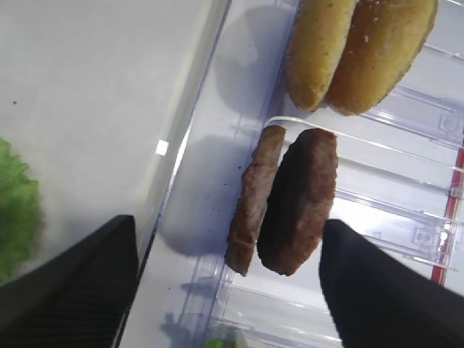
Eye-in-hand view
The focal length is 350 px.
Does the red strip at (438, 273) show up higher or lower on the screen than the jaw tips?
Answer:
lower
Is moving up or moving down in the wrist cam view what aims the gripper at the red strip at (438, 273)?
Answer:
down
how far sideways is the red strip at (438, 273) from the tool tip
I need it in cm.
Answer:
right by 16.4
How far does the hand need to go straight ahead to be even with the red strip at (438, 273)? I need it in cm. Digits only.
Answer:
12.6
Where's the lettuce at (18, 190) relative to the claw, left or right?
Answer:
left
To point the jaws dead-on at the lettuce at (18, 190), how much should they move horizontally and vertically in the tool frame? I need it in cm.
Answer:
left by 13.9, then down by 3.4
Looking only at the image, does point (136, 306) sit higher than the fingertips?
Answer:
no
